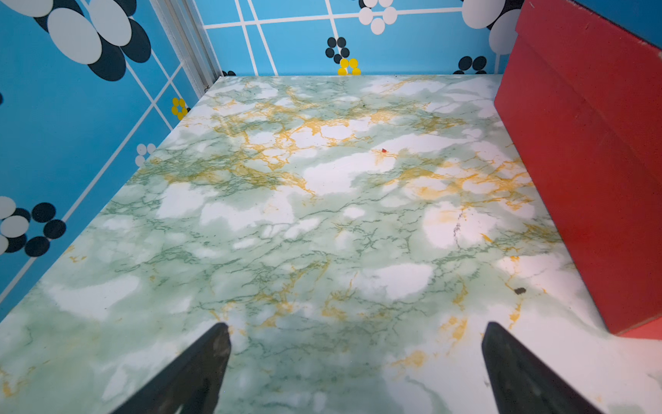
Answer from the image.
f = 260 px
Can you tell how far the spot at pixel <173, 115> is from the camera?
38 centimetres

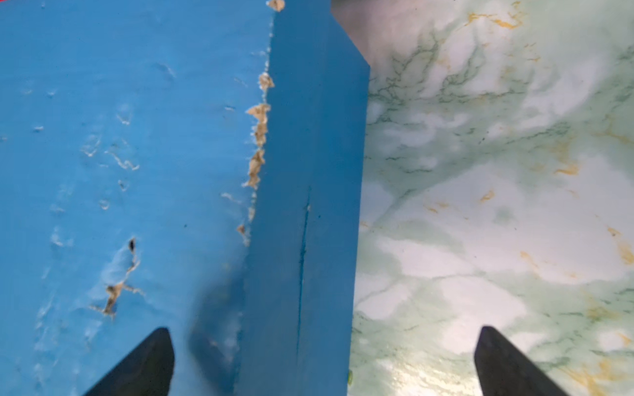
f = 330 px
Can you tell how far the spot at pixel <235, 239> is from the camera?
11 centimetres

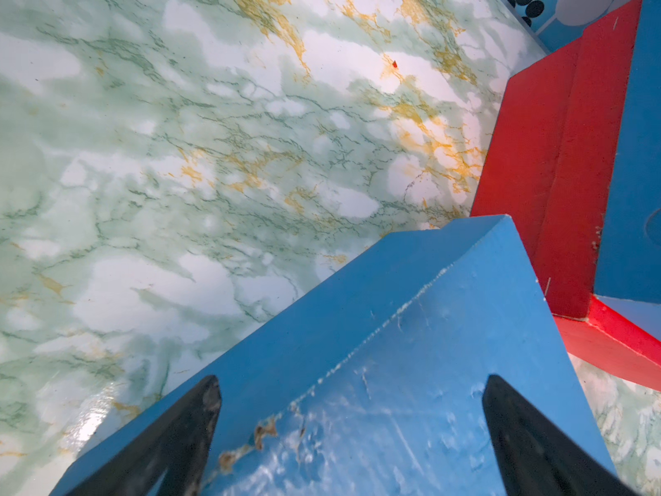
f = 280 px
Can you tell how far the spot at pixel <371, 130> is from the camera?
24 centimetres

